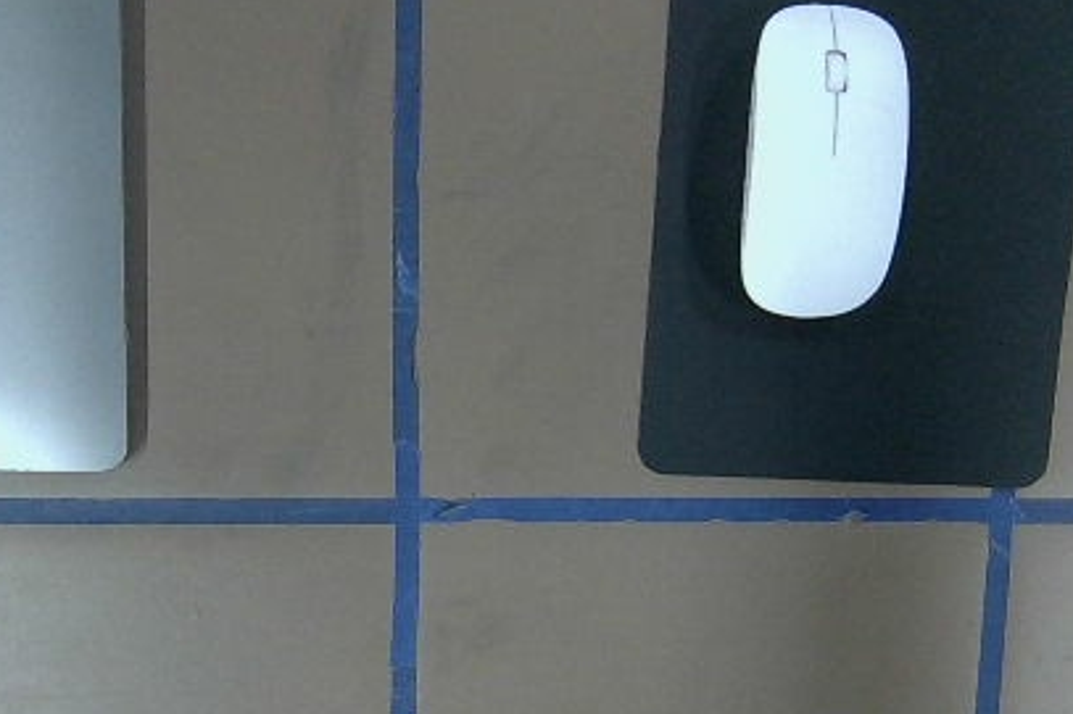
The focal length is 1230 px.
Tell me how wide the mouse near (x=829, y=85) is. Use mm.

That'd be about 58 mm.

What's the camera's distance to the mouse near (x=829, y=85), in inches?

17.4 in.

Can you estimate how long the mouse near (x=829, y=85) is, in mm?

Roughly 112 mm at its longest.

